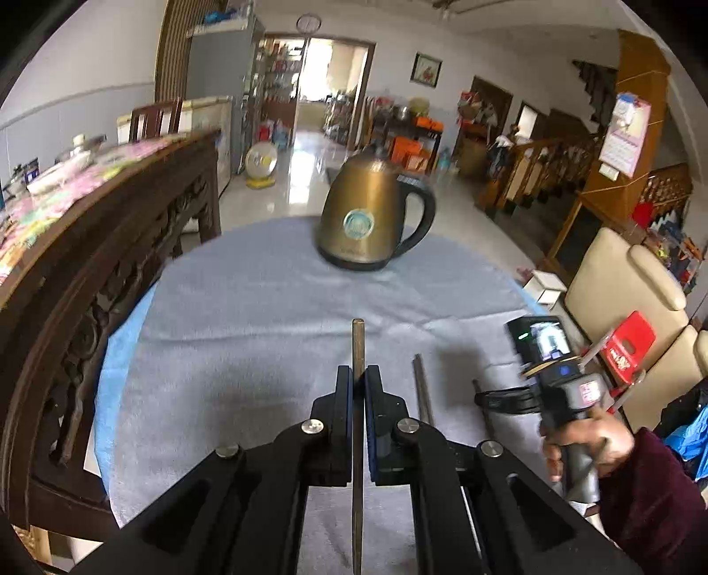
Based on this photo, what's the distance between pixel (x=299, y=233) and pixel (x=440, y=286)? Give it in m. Tell me briefly.
=> About 0.33 metres apart.
Verify: pixel (x=299, y=233) has smaller depth from the camera than pixel (x=579, y=385).
=> No
depth of pixel (x=286, y=80)
Give it in m. Tell me briefly.
=> Looks like 3.11 metres.
Is the gap between the camera and pixel (x=255, y=146) smaller than 0.9 metres?
=> No
What is the true 3D distance from pixel (x=255, y=146) to pixel (x=312, y=180)? Give it in m. Answer in a sentence.
=> The distance is about 0.73 metres.
From where this photo was taken, how far away is pixel (x=298, y=86)? Give it in m. Tell me briefly.
=> 3.22 metres.
is pixel (x=440, y=286) closer than 0.3 metres to the camera
=> No
